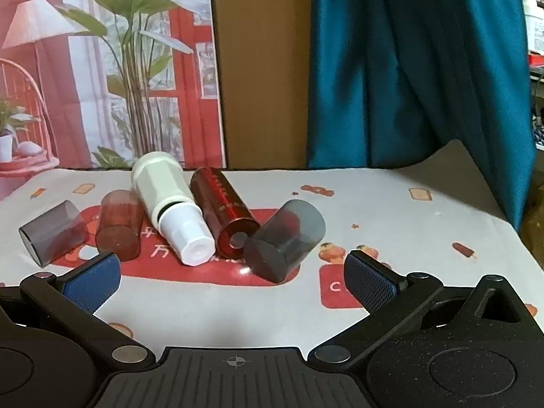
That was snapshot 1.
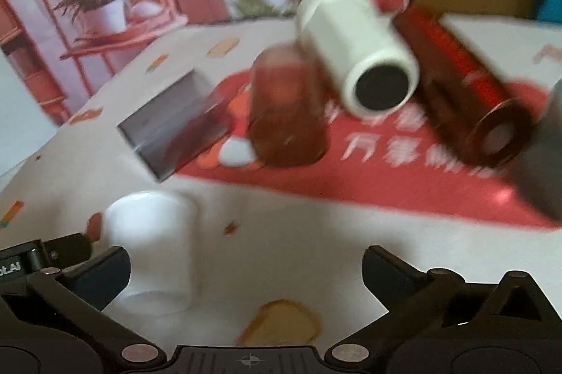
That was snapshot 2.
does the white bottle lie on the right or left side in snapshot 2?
right
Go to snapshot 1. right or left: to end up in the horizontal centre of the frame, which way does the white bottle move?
right
